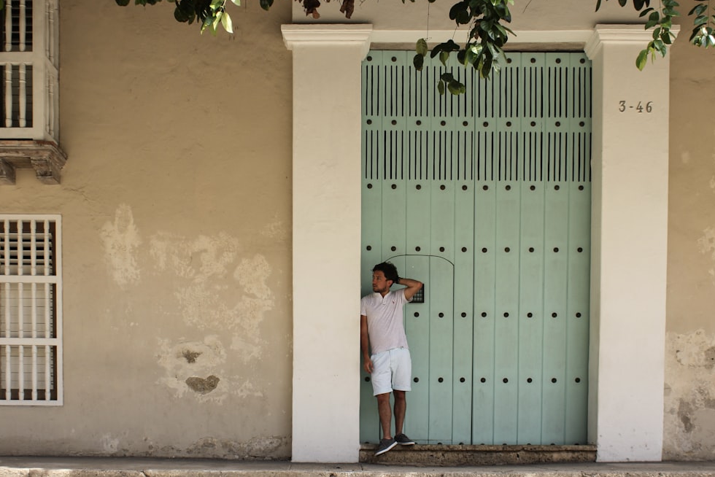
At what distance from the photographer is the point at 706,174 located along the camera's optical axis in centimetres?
554

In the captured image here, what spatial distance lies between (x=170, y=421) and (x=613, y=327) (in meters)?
3.70

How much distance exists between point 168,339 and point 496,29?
3560 millimetres

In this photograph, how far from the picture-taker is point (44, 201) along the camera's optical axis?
5615 millimetres

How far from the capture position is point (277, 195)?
5.60 m

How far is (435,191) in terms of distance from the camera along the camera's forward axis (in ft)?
19.1

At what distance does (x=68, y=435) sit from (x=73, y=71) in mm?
3009

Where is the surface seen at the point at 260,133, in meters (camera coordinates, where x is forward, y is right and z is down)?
(5.62, -0.80, -0.86)

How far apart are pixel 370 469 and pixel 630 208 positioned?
9.59 ft

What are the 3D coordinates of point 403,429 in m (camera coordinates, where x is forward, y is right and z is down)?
(5.80, 0.39, 1.63)

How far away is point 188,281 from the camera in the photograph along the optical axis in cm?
564

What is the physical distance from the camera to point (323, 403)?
18.1 ft

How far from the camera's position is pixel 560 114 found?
582 cm

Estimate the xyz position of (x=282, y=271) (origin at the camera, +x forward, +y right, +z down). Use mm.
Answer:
(5611, -616, 274)

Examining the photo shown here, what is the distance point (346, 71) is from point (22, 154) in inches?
102

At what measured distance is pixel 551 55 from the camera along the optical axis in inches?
230

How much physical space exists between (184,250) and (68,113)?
1.47m

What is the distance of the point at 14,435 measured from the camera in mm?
5607
